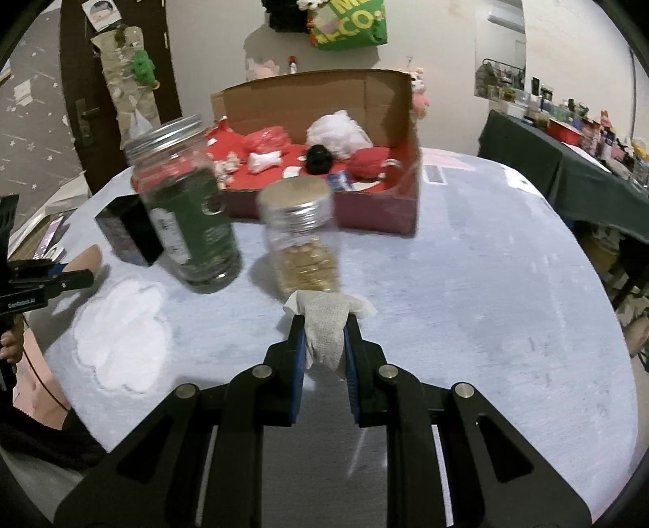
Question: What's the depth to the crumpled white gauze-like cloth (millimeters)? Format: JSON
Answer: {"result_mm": 108}

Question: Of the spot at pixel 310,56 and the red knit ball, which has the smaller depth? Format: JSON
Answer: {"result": "red knit ball"}

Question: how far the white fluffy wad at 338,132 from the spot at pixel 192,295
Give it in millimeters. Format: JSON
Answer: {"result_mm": 278}

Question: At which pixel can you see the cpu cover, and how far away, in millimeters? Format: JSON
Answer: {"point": null, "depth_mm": null}

